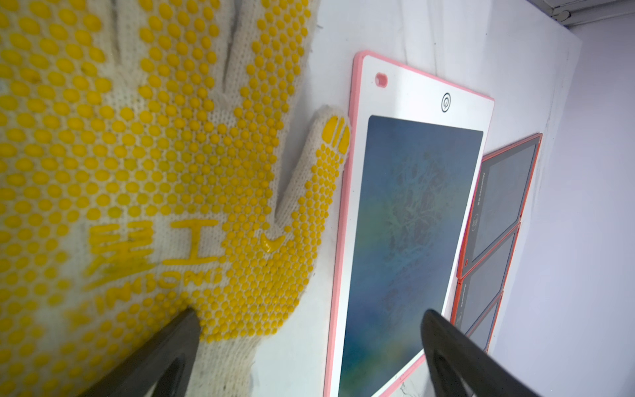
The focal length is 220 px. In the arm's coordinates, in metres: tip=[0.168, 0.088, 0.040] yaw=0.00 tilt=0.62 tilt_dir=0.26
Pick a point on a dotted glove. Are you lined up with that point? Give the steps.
Dotted glove: pixel (154, 154)
Spot straight below the gripper: (293, 294)
Offset right in the picture ≈ -0.043 m
Offset up in the picture ≈ 0.068 m
Picture right, in the arm's axes = (cos(yaw), sin(yaw)) = (cos(0.00), sin(0.00)) = (1.000, 0.000)
Picture up, in the arm's axes = (-sin(yaw), cos(yaw)) = (0.000, 1.000)
Move = offset right × picture right + offset up × picture up = -0.043 × (1.000, 0.000) + 0.068 × (0.000, 1.000) = (-0.043, 0.068) m
New position = tip + move = (0.168, 0.088) + (-0.043, 0.068) = (0.125, 0.156) m
Distance to move = √((-0.043)² + 0.068²) = 0.080 m
Lined up (within 0.02 m)? 0.080 ≥ 0.02, so no
